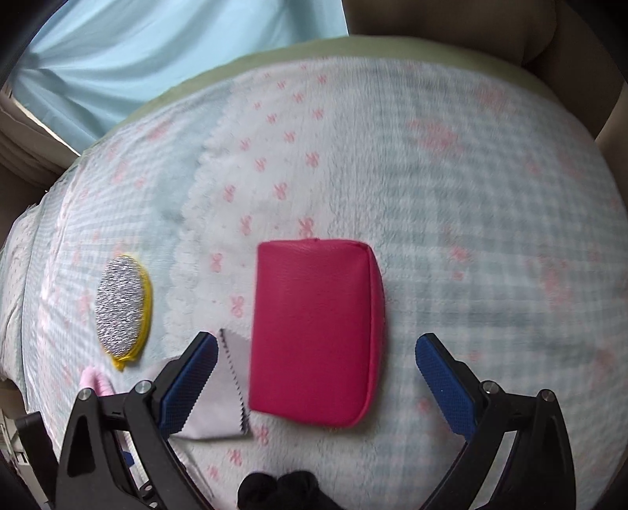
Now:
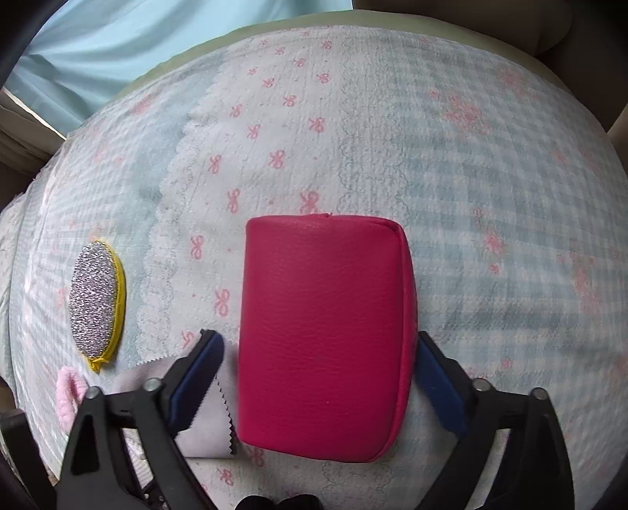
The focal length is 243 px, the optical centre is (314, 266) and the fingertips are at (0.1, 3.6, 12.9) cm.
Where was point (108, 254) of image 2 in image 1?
[136, 267]
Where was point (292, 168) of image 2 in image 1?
[292, 198]
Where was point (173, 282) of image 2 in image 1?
[196, 291]
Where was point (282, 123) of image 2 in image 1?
[284, 158]
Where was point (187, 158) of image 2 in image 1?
[204, 186]
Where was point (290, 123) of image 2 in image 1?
[291, 158]
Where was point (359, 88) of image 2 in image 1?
[349, 123]
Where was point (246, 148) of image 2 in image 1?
[254, 180]
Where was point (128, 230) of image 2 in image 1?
[153, 246]
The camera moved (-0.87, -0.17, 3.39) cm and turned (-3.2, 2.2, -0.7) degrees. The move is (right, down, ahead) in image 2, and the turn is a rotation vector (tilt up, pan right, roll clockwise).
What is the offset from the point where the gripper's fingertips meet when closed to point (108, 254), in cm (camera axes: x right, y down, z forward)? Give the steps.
Match in image 1: (136, 267)
Lens distortion: too large to triangulate
Estimated depth ≈ 14.2 cm
Right of the camera ≈ -16.7 cm
Down from the camera ≈ -1.0 cm
From the fingertips = (right, down, depth) - fingertips = (-16.7, -1.0, 14.2) - (0.1, 3.6, 12.9) = (-16.8, -4.6, 1.3) cm
Is that point where the fingertips would close? no
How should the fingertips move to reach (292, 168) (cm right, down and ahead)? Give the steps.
Match in image 1: (292, 198)
Lens distortion: too large to triangulate
Estimated depth ≈ 13.4 cm
Right of the camera ≈ -1.3 cm
Down from the camera ≈ -5.8 cm
From the fingertips = (right, down, depth) - fingertips = (-1.3, -5.8, 13.4) - (0.1, 3.6, 12.9) = (-1.4, -9.4, 0.5) cm
Is that point where the fingertips would close? no
